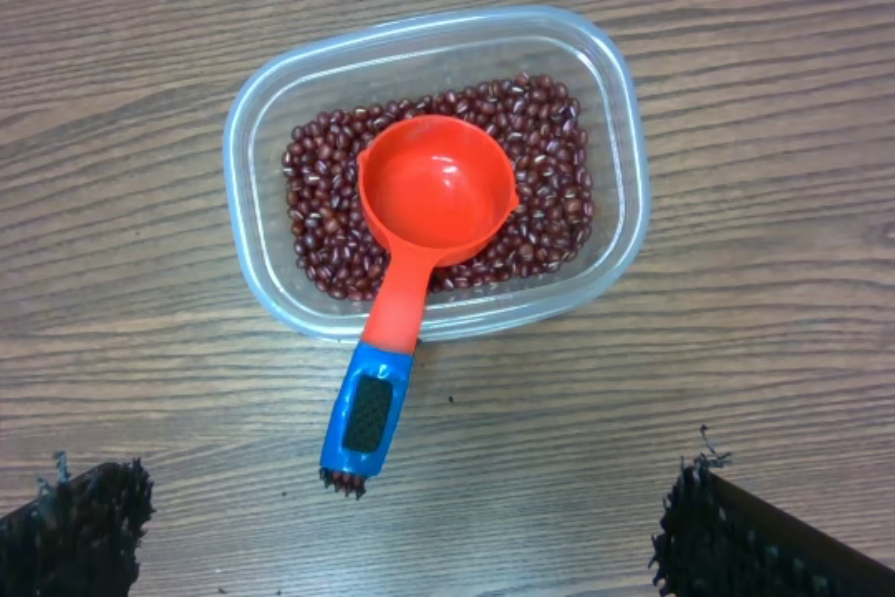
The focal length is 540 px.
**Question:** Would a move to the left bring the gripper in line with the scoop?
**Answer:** no

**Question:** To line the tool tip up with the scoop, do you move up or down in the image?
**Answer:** Go up to aim at the scoop.

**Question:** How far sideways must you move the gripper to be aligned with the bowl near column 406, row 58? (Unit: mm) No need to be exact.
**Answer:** 3 millimeters left to line up with the bowl.

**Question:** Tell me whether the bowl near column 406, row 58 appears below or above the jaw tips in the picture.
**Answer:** In the picture, the bowl near column 406, row 58 is above the jaw tips.

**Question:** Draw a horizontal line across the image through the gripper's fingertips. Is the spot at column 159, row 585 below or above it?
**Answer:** The spot at column 159, row 585 appears below the gripper's fingertips in the image.

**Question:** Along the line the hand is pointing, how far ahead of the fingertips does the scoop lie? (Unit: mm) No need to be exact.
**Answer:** About 170 millimeters, forward only.

